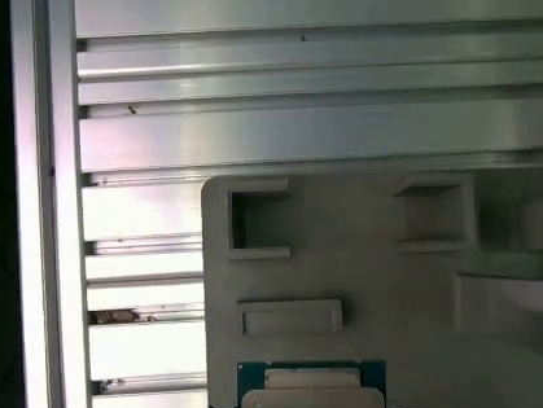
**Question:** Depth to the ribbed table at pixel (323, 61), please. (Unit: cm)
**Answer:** 30.9 centimeters

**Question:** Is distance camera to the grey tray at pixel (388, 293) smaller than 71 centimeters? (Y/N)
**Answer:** Y

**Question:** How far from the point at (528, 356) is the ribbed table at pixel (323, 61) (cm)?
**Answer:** 20.9 centimeters

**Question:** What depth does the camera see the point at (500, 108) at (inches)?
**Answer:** 12.0 inches

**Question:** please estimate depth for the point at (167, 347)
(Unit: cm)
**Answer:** 28.9 centimeters

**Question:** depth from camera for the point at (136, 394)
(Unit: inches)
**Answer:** 11.3 inches

